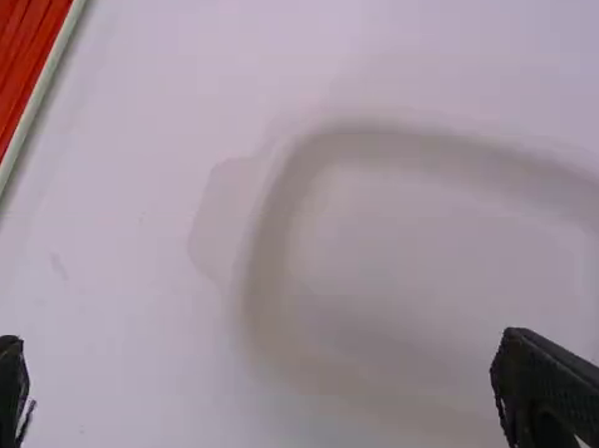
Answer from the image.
Question: Would the pale translucent container at [422, 262] remain out ahead of the end effector after it moves 0.3 metres forward? Answer yes or no.
Answer: No

Question: In this picture, the pale translucent container at [422, 262] is left of the gripper or right?
Answer: Right

